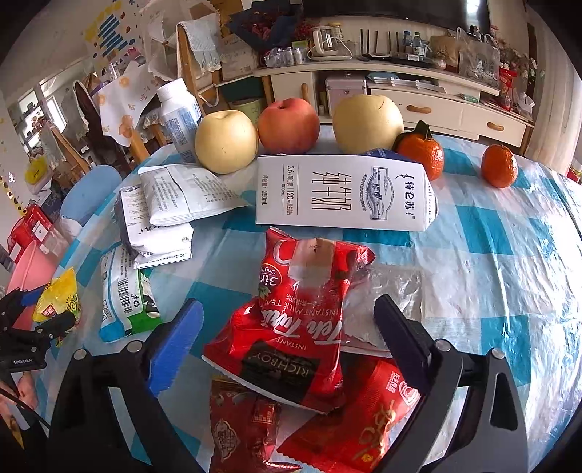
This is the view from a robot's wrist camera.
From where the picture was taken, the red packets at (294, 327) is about 11.1 cm away.
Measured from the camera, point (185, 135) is 25.6 cm away.
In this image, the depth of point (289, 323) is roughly 11.3 cm.
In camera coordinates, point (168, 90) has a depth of 20.9 cm.
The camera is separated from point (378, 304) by 10.3 cm.
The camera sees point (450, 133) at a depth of 93.1 cm.
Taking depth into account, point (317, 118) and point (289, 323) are 23.1 cm apart.
